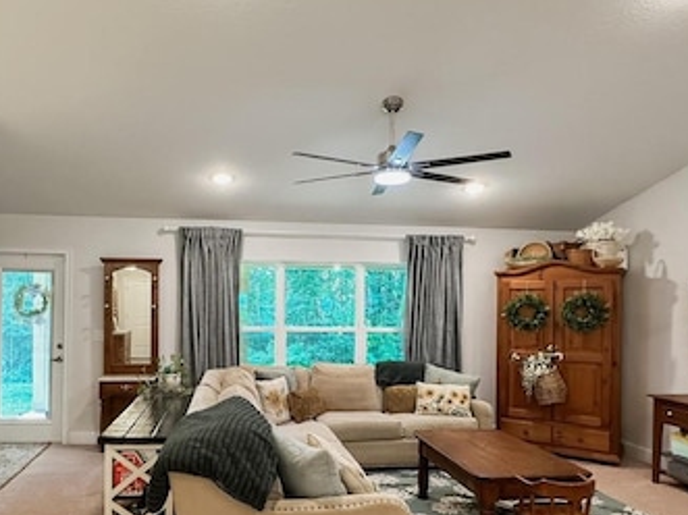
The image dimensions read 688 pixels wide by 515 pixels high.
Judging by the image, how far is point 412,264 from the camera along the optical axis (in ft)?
19.7

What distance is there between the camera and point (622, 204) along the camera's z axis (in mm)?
5917

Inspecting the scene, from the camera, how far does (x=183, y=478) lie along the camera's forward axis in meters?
2.10

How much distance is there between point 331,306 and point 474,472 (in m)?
3.14

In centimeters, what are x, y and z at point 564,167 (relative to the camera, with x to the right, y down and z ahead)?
(187, -74, 508)

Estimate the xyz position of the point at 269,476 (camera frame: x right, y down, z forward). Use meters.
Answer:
(-0.32, 0.93, 2.18)

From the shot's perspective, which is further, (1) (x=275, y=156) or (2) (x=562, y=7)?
(1) (x=275, y=156)

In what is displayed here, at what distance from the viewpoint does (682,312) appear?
5.17 m

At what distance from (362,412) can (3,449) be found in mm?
3512

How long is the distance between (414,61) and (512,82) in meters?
0.73

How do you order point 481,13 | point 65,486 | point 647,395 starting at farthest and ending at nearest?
point 647,395
point 65,486
point 481,13

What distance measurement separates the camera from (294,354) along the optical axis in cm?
587

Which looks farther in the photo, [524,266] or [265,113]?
[524,266]

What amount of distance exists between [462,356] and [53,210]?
4.60m

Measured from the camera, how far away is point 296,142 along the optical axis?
439cm

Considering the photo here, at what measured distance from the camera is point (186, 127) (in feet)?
13.5

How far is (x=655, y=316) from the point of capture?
214 inches

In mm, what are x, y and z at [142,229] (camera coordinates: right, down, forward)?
(-2132, -269, 5523)

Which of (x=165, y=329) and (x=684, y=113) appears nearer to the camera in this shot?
(x=684, y=113)

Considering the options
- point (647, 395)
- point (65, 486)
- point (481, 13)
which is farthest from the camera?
point (647, 395)

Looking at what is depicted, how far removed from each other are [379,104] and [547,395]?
10.2ft

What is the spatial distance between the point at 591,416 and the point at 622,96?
2.81 meters

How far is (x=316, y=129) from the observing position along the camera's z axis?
4.23 meters
